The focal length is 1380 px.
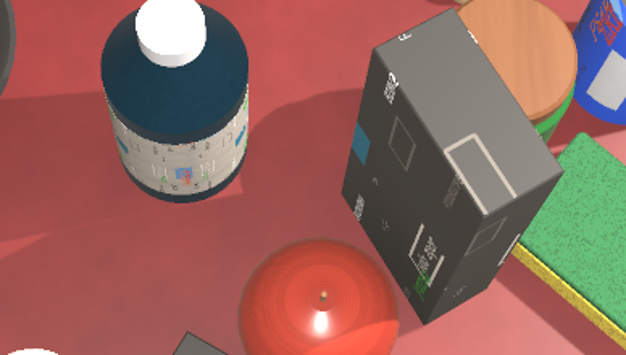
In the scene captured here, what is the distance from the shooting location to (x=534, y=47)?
653 mm

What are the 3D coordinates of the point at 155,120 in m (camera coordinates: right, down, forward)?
(-0.072, -0.026, 0.635)

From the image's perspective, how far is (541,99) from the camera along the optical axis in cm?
64.4

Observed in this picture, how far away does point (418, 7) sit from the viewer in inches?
30.79

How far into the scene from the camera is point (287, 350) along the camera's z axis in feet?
2.128

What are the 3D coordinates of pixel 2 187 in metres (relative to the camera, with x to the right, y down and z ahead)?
(-0.162, 0.005, 0.735)

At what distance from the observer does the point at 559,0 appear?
0.788 metres

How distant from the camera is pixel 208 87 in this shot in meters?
0.632

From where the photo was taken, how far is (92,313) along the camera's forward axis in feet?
2.348

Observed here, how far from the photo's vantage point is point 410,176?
0.607 metres

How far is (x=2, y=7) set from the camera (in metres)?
0.734
